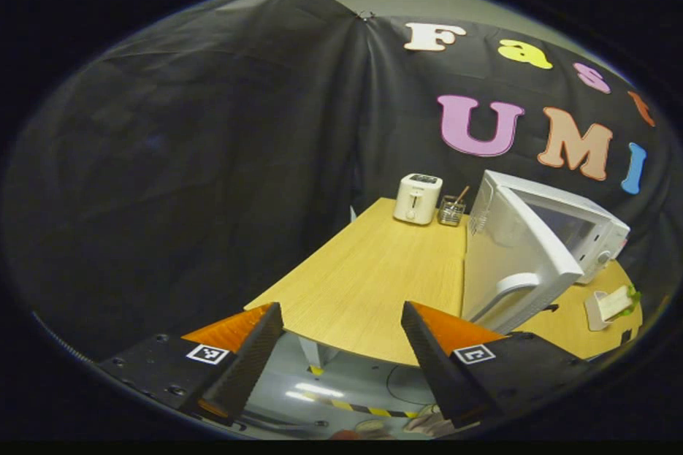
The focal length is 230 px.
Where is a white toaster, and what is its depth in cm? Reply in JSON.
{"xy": [418, 199], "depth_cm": 65.9}
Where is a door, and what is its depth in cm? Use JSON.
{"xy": [508, 260], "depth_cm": 26.2}
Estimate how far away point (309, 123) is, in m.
0.61
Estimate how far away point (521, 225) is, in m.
0.25
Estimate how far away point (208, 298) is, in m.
0.48
